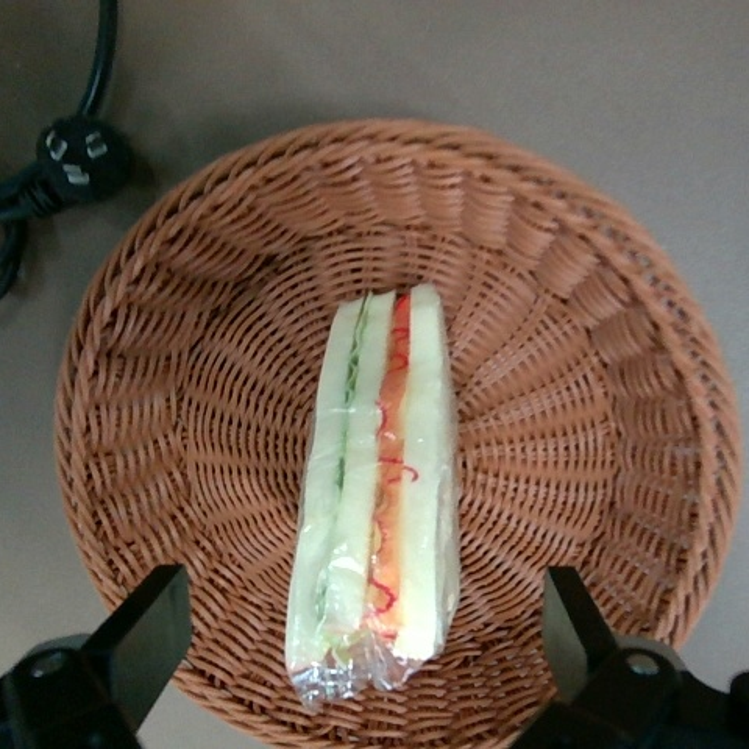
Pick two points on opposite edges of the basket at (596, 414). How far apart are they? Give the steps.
True span ≈ 28.9 cm
Edges: (56, 436), (737, 430)
Apparent span = √((737 − 56)² + (436 − 430)²) = 681 px
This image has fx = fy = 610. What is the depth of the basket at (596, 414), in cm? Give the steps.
Distance = focal length × true span / apparent span = 610 × 28.9 / 681 = 25.9 cm
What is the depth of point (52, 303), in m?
0.315
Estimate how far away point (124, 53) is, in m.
0.284
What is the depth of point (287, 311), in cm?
28.9
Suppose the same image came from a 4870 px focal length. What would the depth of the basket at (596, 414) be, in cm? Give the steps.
Distance = focal length × true span / apparent span = 4870 × 28.9 / 681 = 206.7 cm
